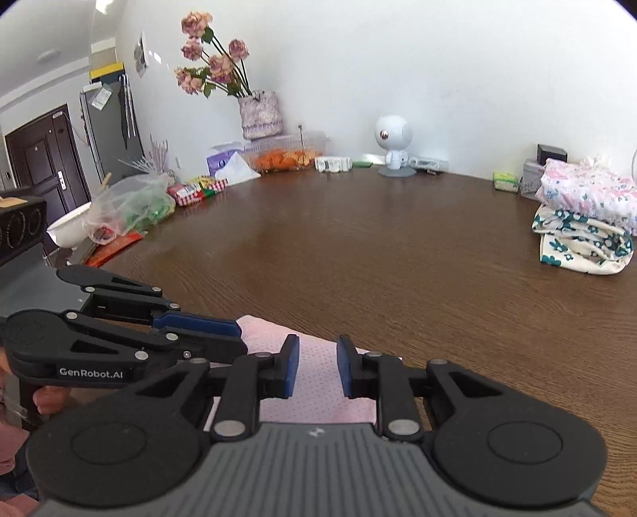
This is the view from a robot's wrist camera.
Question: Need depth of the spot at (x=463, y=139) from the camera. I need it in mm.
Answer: 542

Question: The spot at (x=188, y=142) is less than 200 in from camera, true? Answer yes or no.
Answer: yes

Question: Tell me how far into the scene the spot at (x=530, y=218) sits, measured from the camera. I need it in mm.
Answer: 363

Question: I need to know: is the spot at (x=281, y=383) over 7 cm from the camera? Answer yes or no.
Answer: yes

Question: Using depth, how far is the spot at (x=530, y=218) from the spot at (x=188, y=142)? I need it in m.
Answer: 1.846

